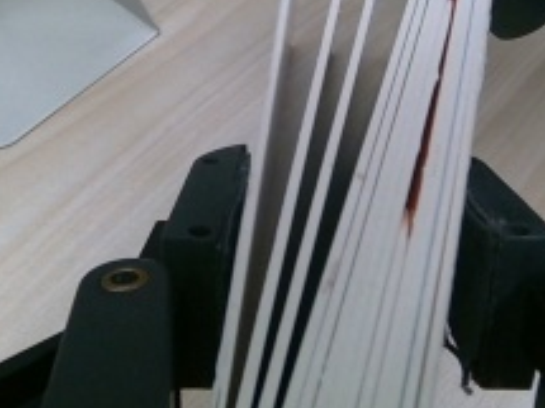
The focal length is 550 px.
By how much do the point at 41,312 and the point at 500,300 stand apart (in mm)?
147

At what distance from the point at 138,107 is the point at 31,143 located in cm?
4.1

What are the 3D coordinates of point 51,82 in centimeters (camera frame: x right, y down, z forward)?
(-8.8, -4.9, 21.8)

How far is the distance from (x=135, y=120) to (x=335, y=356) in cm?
16.7

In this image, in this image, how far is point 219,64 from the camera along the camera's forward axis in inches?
9.00

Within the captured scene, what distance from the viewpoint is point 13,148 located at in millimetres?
204

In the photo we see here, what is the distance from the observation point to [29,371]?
0.222 feet

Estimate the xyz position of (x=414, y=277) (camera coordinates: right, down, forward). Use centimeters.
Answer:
(1.8, 0.9, 7.1)

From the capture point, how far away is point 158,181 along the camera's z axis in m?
0.201

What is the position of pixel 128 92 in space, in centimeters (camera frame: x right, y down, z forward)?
(-5.8, -4.5, 21.9)

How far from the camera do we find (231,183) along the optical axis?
9.1 centimetres

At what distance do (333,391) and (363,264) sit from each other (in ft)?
0.053

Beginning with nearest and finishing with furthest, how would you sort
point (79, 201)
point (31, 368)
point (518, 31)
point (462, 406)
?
point (31, 368) < point (518, 31) < point (462, 406) < point (79, 201)

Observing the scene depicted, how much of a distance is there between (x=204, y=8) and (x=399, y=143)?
188 millimetres

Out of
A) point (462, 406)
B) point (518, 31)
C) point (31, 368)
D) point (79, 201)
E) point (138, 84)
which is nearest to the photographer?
point (31, 368)

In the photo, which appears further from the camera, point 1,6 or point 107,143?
point 1,6

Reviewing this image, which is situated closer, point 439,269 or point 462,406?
point 439,269

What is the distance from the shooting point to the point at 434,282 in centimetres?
7.0

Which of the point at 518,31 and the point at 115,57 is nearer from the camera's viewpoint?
the point at 518,31

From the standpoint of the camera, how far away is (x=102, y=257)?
187 mm

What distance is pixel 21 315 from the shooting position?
176mm

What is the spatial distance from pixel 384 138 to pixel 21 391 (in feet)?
0.191

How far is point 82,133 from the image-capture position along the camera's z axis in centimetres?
20.8
